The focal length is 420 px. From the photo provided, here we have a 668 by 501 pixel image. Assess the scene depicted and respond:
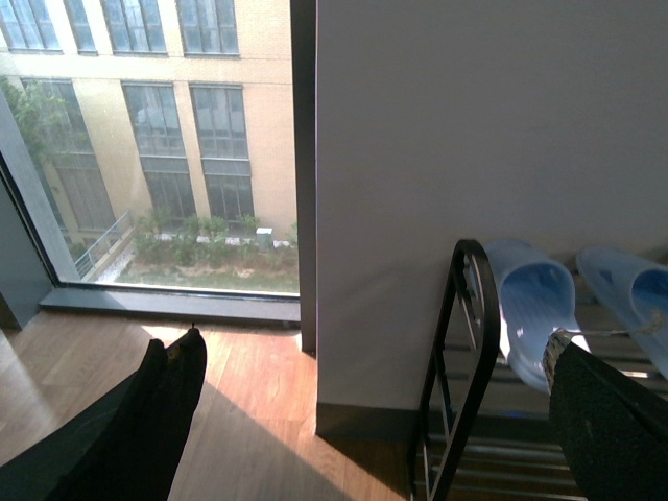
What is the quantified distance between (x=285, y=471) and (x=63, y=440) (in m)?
0.838

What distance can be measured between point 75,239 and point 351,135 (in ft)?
3.087

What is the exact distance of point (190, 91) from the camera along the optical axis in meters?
0.798

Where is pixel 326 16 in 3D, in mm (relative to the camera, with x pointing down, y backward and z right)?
(-240, -414, -7)

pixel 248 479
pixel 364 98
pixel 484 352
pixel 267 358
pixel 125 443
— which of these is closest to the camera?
pixel 125 443

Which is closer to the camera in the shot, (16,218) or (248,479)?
(248,479)

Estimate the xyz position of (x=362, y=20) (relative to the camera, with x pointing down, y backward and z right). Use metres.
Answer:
(-0.235, -0.411, 0.029)

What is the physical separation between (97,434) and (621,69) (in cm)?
50.8

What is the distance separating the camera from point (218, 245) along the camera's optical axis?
3.388 feet

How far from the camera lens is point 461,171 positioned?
0.476 metres

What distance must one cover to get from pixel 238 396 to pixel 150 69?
708mm

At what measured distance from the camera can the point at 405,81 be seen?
43.4 centimetres

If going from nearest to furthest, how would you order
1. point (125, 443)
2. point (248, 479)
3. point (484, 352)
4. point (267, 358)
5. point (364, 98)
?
point (125, 443), point (484, 352), point (364, 98), point (248, 479), point (267, 358)

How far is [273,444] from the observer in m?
0.853

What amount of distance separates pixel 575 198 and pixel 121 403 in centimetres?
51.6

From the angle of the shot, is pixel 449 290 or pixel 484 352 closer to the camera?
pixel 484 352

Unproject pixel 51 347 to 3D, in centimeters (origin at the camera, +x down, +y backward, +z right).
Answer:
(23.5, -106.7, -72.9)

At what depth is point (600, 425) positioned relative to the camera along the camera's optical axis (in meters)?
0.078

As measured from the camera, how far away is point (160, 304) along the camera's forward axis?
1.166 meters

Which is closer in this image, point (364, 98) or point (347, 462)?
point (364, 98)

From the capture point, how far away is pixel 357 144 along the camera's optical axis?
1.573 feet

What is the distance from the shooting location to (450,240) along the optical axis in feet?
1.729

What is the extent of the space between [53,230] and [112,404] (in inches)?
49.12
